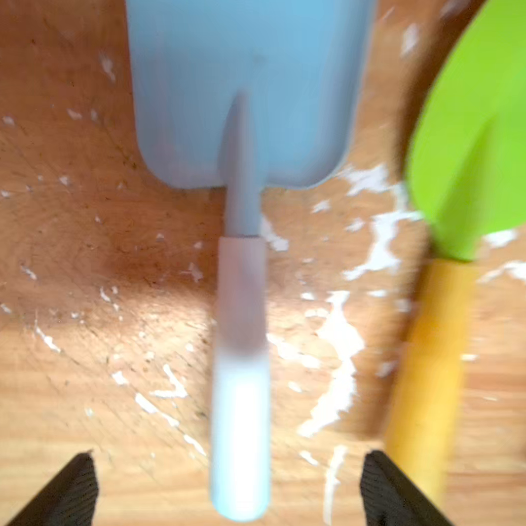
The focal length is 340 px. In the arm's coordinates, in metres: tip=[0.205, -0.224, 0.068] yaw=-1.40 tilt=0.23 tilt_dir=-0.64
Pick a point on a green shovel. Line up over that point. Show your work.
Green shovel: pixel (514, 119)
Going straight down, the gripper lands at: (210, 391)
Gap right in the image ≈ 0.119 m
Gap up in the image ≈ 0.089 m
Image right, in the arm's axes = (cos(yaw), sin(yaw)) = (cos(-1.40), sin(-1.40)) = (0.170, -0.985)
Image up, in the arm's axes = (-sin(yaw), cos(yaw)) = (0.985, 0.170)
Move = gap right × image right + gap up × image up = 0.119 × (0.170, -0.985) + 0.089 × (0.985, 0.170) = (0.108, -0.102) m
New position = tip + move = (0.205, -0.224) + (0.108, -0.102) = (0.313, -0.326) m
Distance to move = √(0.108² + (-0.102)²) = 0.149 m
Lined up already (within 0.02 m)? 0.149 ≥ 0.02, so no
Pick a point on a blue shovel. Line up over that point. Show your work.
Blue shovel: pixel (241, 277)
Going straight down, the gripper lands at: (210, 391)
Gap right in the image ≈ 0.012 m
Gap up in the image ≈ 0.040 m
Image right, in the arm's axes = (cos(yaw), sin(yaw)) = (cos(-1.40), sin(-1.40)) = (0.170, -0.985)
Image up, in the arm's axes = (-sin(yaw), cos(yaw)) = (0.985, 0.170)
Move = gap right × image right + gap up × image up = 0.012 × (0.170, -0.985) + 0.040 × (0.985, 0.170) = (0.041, -0.005) m
New position = tip + move = (0.205, -0.224) + (0.041, -0.005) = (0.246, -0.229) m
Distance to move = √(0.041² + (-0.005)²) = 0.041 m
Lined up already (within 0.02 m)? 0.041 ≥ 0.02, so no
